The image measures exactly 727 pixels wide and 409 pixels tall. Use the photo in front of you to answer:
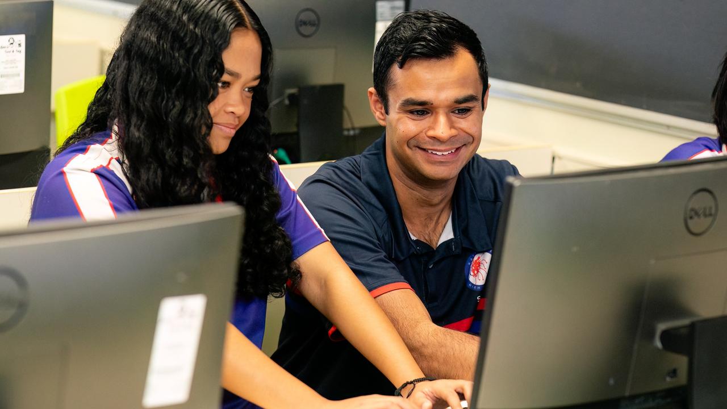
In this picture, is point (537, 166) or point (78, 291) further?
point (537, 166)

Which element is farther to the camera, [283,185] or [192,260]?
[283,185]

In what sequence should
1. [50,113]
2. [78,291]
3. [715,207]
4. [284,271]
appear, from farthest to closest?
1. [50,113]
2. [284,271]
3. [715,207]
4. [78,291]

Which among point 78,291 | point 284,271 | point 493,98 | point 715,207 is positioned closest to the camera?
point 78,291

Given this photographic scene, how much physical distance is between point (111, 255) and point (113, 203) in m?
0.49

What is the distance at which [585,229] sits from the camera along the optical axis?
894mm

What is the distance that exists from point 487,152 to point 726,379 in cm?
133

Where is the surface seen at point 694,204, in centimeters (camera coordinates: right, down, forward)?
(39, 0, 95)

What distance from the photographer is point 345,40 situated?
2461mm

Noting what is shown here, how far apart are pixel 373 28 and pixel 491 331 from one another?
1751 millimetres

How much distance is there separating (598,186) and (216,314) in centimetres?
44

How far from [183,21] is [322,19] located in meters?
1.19

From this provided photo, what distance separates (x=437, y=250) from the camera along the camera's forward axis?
1.65 meters

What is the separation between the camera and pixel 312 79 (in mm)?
2436

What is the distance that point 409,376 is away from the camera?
1.37 m

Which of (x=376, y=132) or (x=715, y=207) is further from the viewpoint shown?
(x=376, y=132)

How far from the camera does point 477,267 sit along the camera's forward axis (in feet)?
5.51

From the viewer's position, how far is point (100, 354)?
742 millimetres

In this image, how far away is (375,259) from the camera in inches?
61.0

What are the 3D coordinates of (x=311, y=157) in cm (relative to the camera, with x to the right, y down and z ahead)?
(-17, -15, 256)

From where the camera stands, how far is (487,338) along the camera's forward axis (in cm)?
89

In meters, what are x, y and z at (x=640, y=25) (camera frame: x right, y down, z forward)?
(0.87, -0.56, 2.51)

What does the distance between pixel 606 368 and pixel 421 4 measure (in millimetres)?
2474
